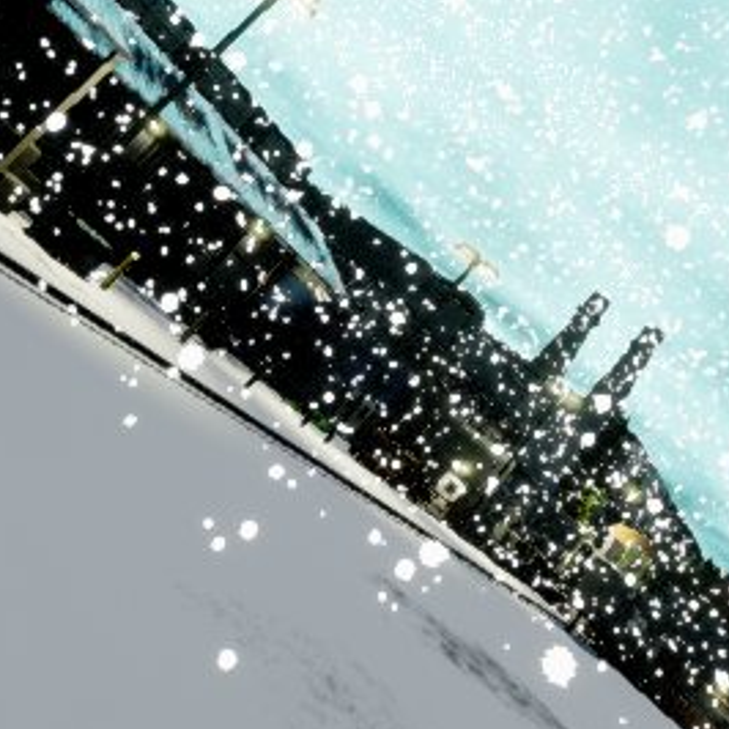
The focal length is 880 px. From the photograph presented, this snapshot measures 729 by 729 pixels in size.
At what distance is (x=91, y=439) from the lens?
12.8 meters

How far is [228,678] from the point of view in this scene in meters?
9.13

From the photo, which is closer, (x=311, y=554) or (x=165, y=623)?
(x=165, y=623)

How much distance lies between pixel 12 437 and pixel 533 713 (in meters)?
13.6

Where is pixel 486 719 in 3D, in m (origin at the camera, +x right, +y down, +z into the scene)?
(2.20, 5.63, 16.03)

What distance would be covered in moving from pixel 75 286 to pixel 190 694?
16102 mm

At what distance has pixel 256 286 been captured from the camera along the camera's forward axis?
52.3 m

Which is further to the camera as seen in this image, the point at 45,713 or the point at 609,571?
the point at 609,571

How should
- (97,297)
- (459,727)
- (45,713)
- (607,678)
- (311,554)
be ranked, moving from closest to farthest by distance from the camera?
(45,713) < (459,727) < (311,554) < (97,297) < (607,678)

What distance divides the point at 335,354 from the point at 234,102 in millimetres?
14811

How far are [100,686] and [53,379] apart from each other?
7.73 metres

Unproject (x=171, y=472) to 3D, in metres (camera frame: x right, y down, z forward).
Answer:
(-2.75, 1.41, 14.54)

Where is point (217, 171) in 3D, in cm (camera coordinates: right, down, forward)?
(-615, -862, 3849)

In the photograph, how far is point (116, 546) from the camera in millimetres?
9910

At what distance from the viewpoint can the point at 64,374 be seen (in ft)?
49.1

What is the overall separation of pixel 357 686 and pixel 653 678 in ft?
188

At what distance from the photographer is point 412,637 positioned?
17454 millimetres

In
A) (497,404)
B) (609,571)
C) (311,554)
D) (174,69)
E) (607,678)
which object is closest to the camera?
(311,554)

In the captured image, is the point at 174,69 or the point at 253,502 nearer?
the point at 253,502

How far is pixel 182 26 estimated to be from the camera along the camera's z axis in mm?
43311

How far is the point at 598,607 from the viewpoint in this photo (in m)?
51.3

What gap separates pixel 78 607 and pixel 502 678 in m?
15.0

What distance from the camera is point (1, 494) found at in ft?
29.1
